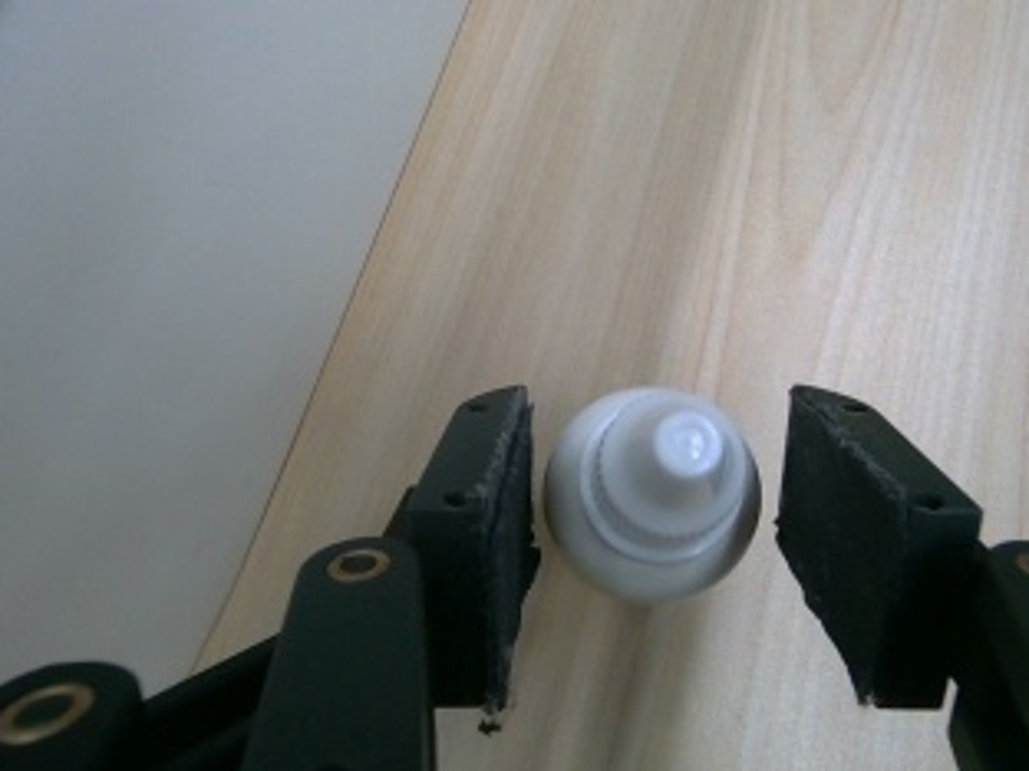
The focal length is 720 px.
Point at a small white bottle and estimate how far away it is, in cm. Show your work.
Pixel: (651, 489)
Edges: (545, 495), (756, 495)
Size in the image = 756 - 545 = 211 px
Real size ≈ 2.8 cm
Distance from the camera = focal length · real size / size in the image = 720 · 2.8 / 211 = 9.6 cm
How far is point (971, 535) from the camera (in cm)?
7.1
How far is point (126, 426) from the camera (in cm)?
9.3
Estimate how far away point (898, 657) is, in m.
0.075
